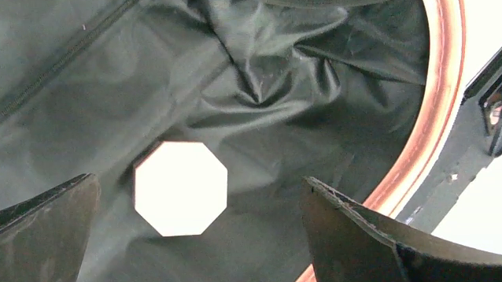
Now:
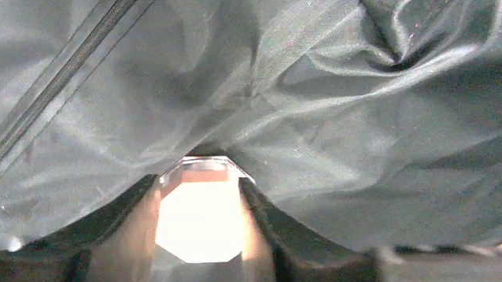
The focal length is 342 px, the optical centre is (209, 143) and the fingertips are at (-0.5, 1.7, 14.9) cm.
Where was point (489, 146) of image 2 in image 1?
[331, 155]
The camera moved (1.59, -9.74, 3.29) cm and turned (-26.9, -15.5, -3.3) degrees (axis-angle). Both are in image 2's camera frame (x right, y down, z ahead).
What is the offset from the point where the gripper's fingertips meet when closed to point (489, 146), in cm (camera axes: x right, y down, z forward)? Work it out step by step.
In image 1: (331, 155)
Lens distortion: small
With the camera's turn undone = (331, 155) rotated by (26.9, 15.5, 3.3) degrees = (476, -16)
Parallax in y = -16 - 146 = -162 px
Pixels from centre = -16 - 143 = -159 px
Depth = (focal length × move down - pixels from centre × move ahead) / parallax = (342 × (-9.74) - (-159) × 3.29) / (-162) = (-3331.08 - (-523.11)) / (-162) = -2807.97 / (-162) = 17.3 cm
Right of the camera ≈ 14.4 cm
Down from the camera ≈ 0.1 cm
From the fingertips = (right, down, depth) - fingertips = (14.4, 0.1, 17.3) - (-0.5, 1.7, 14.9) = (14.9, -1.6, 2.4) cm
Between the fingers? no
